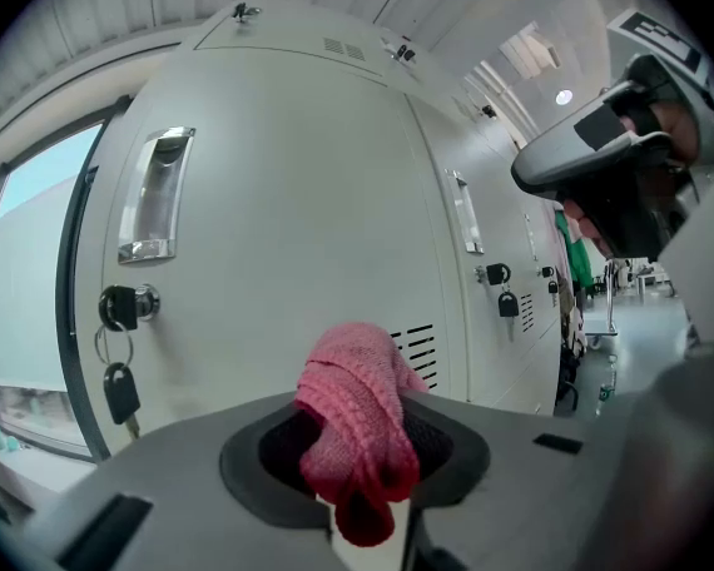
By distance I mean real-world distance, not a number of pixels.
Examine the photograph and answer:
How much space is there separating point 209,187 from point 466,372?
0.914ft

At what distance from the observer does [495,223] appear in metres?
0.247

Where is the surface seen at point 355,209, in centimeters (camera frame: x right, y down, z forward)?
(-0.1, -5.9, 14.1)

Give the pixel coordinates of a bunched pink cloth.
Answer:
[357,430]

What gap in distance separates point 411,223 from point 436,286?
0.062m

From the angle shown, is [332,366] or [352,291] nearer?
[332,366]

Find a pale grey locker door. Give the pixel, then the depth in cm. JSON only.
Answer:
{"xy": [281, 192], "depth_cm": 11.8}

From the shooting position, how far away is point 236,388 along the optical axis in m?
0.090

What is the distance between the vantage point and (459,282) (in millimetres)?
184

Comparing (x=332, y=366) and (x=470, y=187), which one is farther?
(x=470, y=187)

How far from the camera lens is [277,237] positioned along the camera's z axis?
114mm

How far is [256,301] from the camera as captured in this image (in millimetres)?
103

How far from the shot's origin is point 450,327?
6.72 inches

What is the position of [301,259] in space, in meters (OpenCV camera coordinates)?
(-0.036, -0.017, 0.119)

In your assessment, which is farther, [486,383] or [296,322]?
[486,383]

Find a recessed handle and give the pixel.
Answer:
(150,210)

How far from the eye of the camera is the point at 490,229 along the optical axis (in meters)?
0.234

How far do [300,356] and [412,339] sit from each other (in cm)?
9.1

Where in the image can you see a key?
(119, 393)

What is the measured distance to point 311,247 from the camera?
0.403 feet

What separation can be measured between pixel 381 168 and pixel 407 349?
0.162 metres
